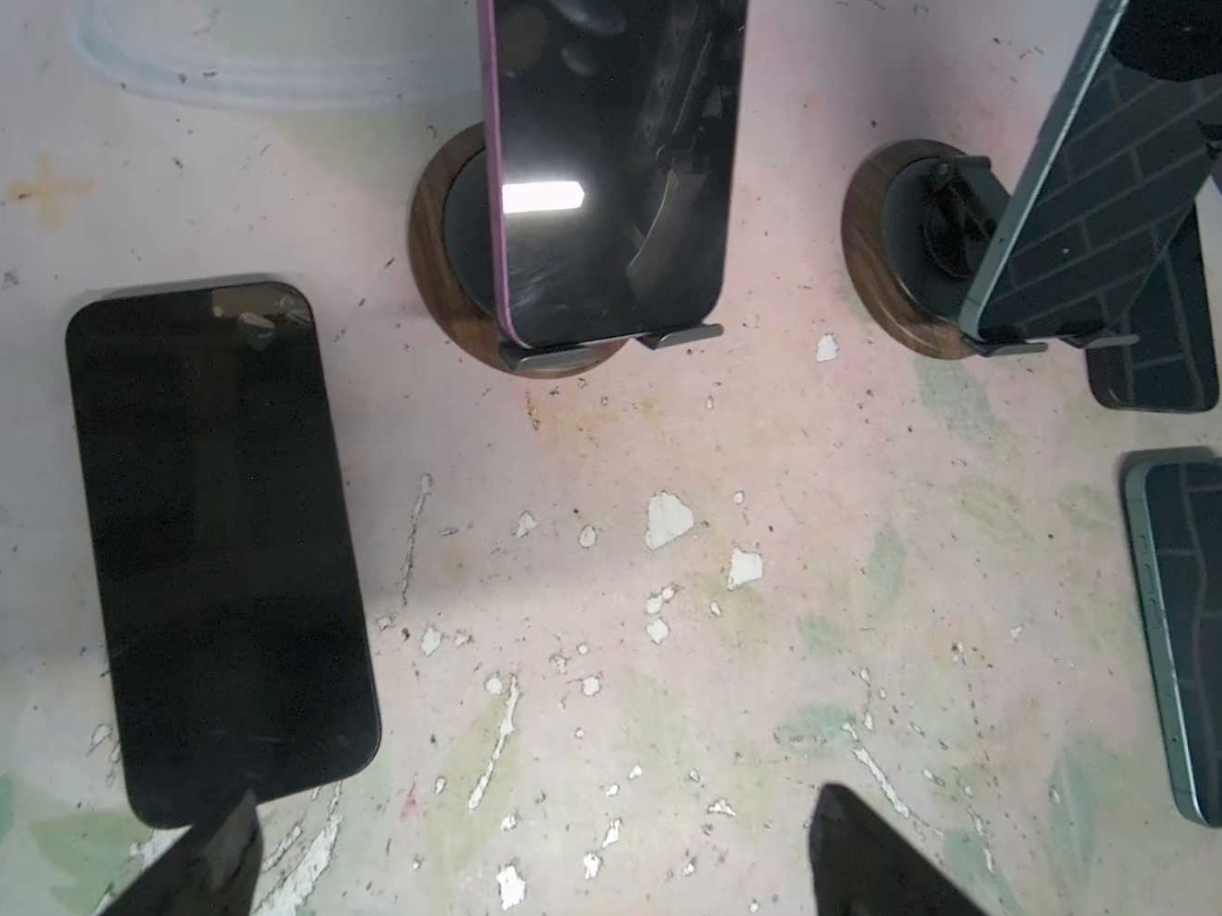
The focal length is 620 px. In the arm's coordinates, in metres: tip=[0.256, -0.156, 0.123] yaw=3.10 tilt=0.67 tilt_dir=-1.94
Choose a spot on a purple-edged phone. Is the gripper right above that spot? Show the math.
Purple-edged phone: pixel (612, 94)
Going straight down, the gripper lands at: (436, 683)
Error right in the picture ≈ 0.031 m
Error up in the picture ≈ 0.144 m
Picture right, in the arm's axes = (cos(yaw), sin(yaw)) = (cos(3.10), sin(3.10)) = (-0.999, 0.042)
Picture up, in the arm's axes = (-sin(yaw), cos(yaw)) = (-0.042, -0.999)
Move = error right × picture right + error up × picture up = 0.031 × (-0.999, 0.042) + 0.144 × (-0.042, -0.999) = (-0.037, -0.143) m
Target = tip + move = (0.256, -0.156) + (-0.037, -0.143) = (0.219, -0.299) m
Length of the move = √((-0.037)² + (-0.143)²) = 0.148 m
Lined up (within 0.02 m)? 0.148 ≥ 0.02, so no
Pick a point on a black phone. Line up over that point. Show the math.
Black phone: pixel (221, 542)
Going straight down, the gripper lands at: (436, 683)
Error right in the picture ≈ -0.068 m
Error up in the picture ≈ 0.042 m
Picture right, in the arm's axes = (cos(yaw), sin(yaw)) = (cos(3.10), sin(3.10)) = (-0.999, 0.042)
Picture up, in the arm's axes = (-sin(yaw), cos(yaw)) = (-0.042, -0.999)
Move = error right × picture right + error up × picture up = -0.068 × (-0.999, 0.042) + 0.042 × (-0.042, -0.999) = (0.066, -0.045) m
Target = tip + move = (0.256, -0.156) + (0.066, -0.045) = (0.322, -0.201) m
Length of the move = √(0.066² + (-0.045)²) = 0.080 m
Lined up before moving (within 0.02 m)? 0.080 ≥ 0.02, so no
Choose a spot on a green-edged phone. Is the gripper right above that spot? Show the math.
Green-edged phone: pixel (1163, 94)
Going straight down, the gripper lands at: (436, 683)
Error right in the picture ≈ 0.196 m
Error up in the picture ≈ 0.162 m
Picture right, in the arm's axes = (cos(yaw), sin(yaw)) = (cos(3.10), sin(3.10)) = (-0.999, 0.042)
Picture up, in the arm's axes = (-sin(yaw), cos(yaw)) = (-0.042, -0.999)
Move = error right × picture right + error up × picture up = 0.196 × (-0.999, 0.042) + 0.162 × (-0.042, -0.999) = (-0.203, -0.154) m
Target = tip + move = (0.256, -0.156) + (-0.203, -0.154) = (0.053, -0.310) m
Length of the move = √((-0.203)² + (-0.154)²) = 0.255 m
Lined up (within 0.02 m)? 0.255 ≥ 0.02, so no
